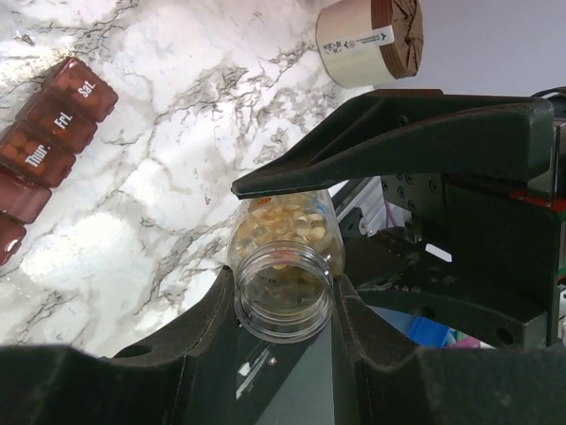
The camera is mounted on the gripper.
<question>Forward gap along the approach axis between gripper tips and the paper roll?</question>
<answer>40.2 centimetres.</answer>
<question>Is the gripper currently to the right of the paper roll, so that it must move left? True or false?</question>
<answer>False.</answer>
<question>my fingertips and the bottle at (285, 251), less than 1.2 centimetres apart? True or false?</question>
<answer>False.</answer>
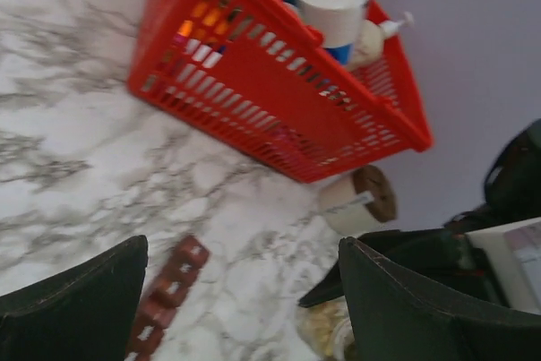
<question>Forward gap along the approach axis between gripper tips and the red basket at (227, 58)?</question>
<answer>31.3 centimetres.</answer>
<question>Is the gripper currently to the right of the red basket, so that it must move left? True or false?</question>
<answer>True.</answer>
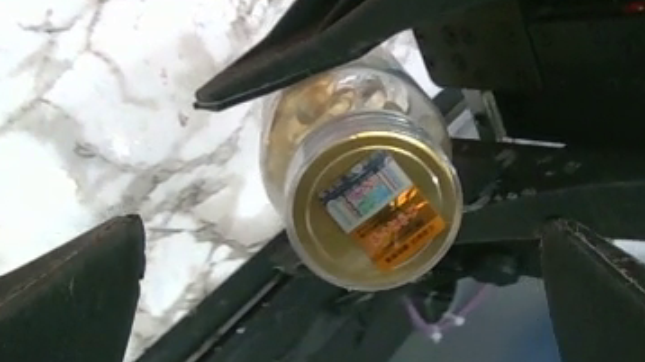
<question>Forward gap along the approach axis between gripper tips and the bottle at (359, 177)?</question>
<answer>1.0 centimetres.</answer>
